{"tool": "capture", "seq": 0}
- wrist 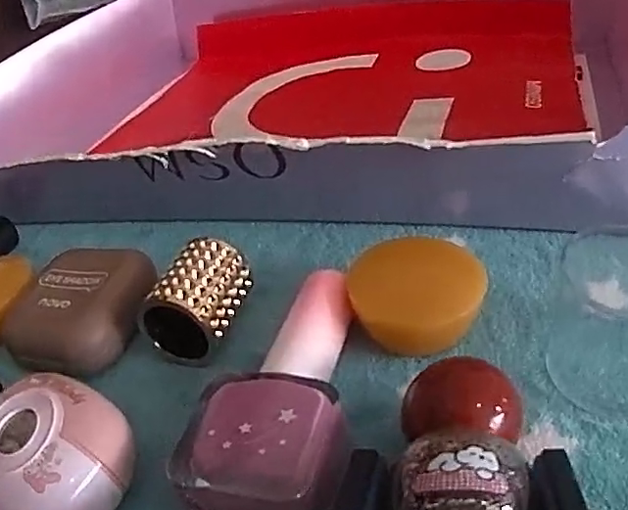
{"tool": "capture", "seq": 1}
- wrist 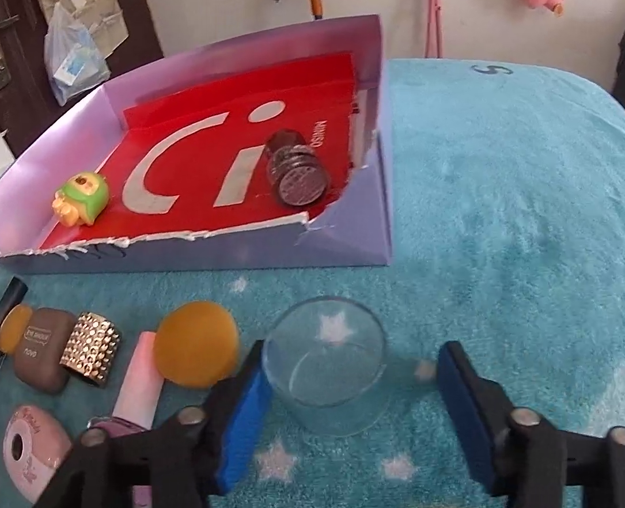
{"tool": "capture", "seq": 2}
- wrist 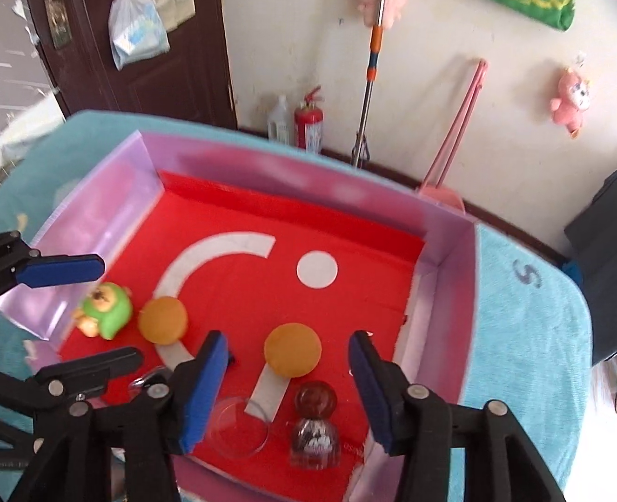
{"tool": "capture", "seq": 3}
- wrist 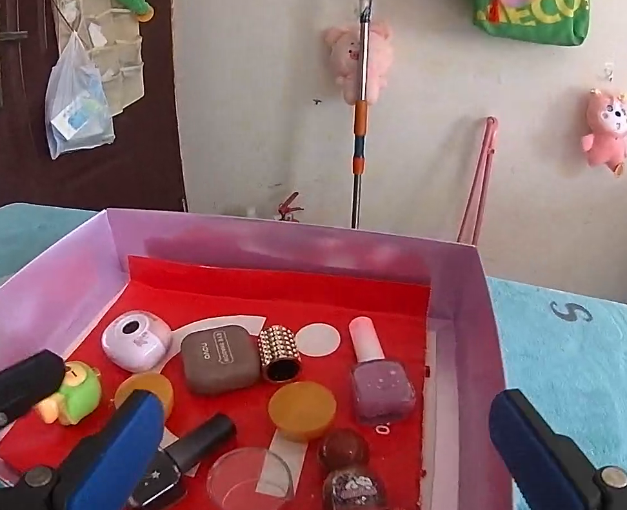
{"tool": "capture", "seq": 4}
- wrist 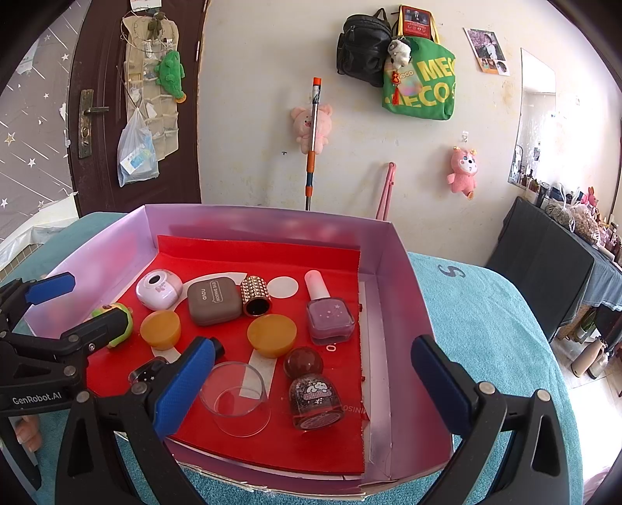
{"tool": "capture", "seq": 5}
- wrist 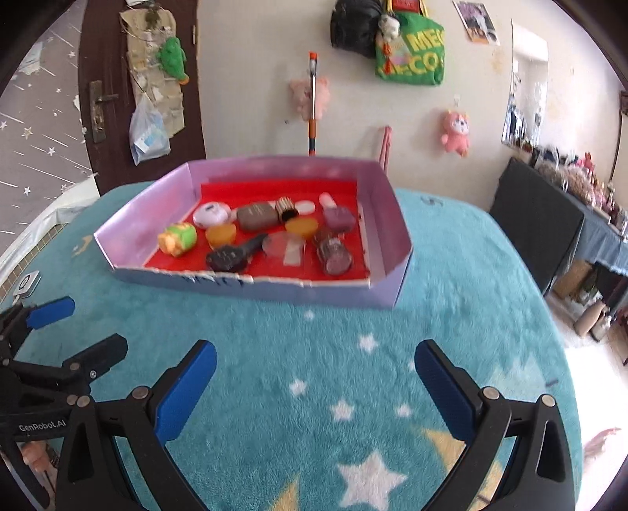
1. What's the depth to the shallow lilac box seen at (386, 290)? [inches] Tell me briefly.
7.1 in, roughly.
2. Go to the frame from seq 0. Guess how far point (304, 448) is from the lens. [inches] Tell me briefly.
Somewhere near 4.7 in.
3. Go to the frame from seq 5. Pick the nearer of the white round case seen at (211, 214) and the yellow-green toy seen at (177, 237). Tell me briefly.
The yellow-green toy, by the look of it.
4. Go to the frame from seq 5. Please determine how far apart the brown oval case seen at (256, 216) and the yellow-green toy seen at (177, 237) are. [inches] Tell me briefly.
About 3.9 in.
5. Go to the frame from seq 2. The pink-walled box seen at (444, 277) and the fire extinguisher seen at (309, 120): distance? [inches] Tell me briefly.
Close to 42.4 in.
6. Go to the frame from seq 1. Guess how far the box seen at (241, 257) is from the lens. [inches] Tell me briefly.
About 6.2 in from the camera.
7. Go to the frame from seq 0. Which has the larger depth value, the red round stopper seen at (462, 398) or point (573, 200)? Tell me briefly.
Point (573, 200) is deeper.
